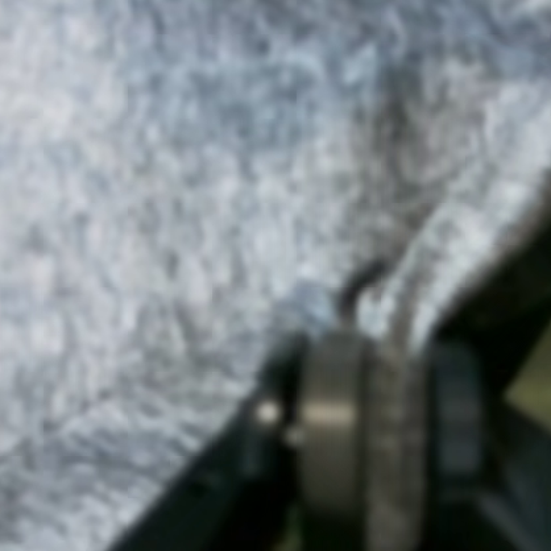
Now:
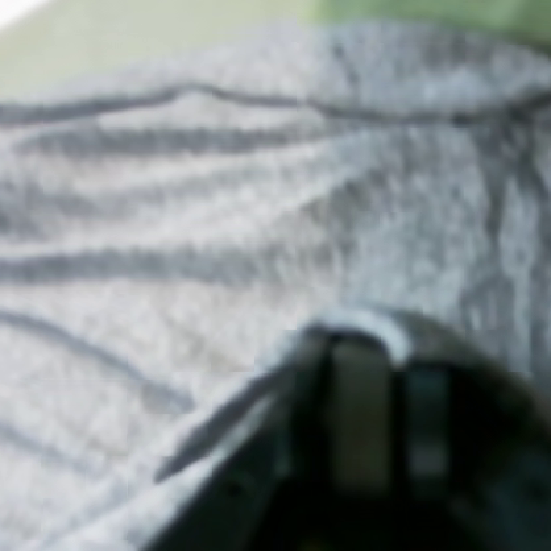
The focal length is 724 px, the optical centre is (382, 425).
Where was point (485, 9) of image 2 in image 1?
out of view
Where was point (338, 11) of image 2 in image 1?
out of view
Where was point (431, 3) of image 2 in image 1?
out of view
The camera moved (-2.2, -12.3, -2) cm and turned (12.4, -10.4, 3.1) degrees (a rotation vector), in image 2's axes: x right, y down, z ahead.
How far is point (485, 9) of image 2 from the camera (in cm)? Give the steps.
Match in image 1: out of view, so can't triangulate
Estimated depth ≈ 24.9 cm
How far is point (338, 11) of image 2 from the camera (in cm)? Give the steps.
Match in image 1: out of view, so can't triangulate
Estimated depth ≈ 28.3 cm
